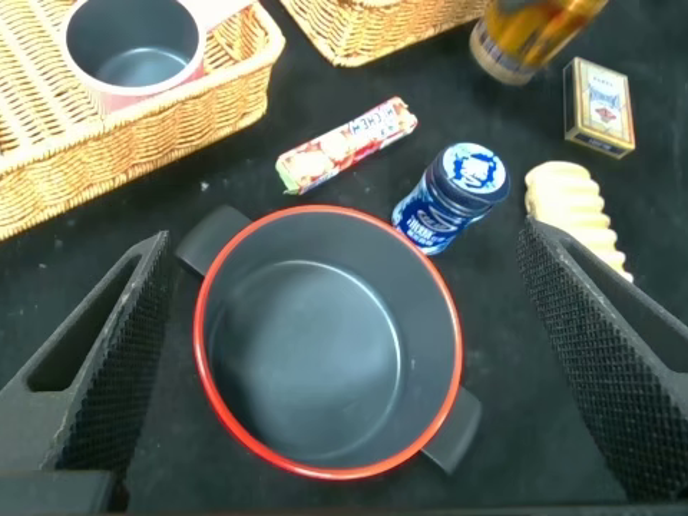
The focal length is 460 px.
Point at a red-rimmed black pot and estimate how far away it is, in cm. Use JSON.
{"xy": [328, 330], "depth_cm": 31.0}
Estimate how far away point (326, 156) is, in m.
0.345
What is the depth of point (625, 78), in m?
0.464
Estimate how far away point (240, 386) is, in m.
0.283
